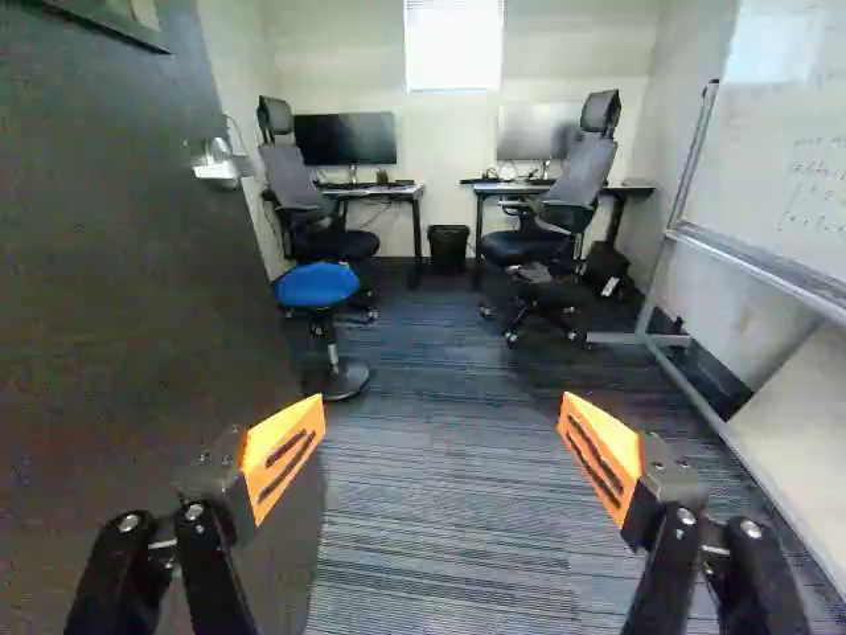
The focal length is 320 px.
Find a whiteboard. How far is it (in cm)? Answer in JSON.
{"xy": [768, 188], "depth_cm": 95.5}
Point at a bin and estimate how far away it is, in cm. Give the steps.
Pixel: (447, 238)
Edges: (430, 249), (465, 249)
Span in pixels = 465 - 430 = 35 px
True span ~ 31.7 cm
Depth = focal length * true span / span in pixels = 320 * 31.7 / 35 = 289.8 cm
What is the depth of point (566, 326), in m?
1.917
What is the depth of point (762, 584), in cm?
8.1
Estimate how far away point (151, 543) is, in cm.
9.9
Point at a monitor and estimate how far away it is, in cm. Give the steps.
Pixel: (345, 138)
Edges: (296, 141), (394, 137)
Span in pixels = sqrt((394 - 296)**2 + (141 - 137)**2) = 98 px
True span ~ 77.4 cm
Depth = focal length * true span / span in pixels = 320 * 77.4 / 98 = 252.7 cm
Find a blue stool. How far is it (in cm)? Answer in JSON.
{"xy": [315, 287], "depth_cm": 120.8}
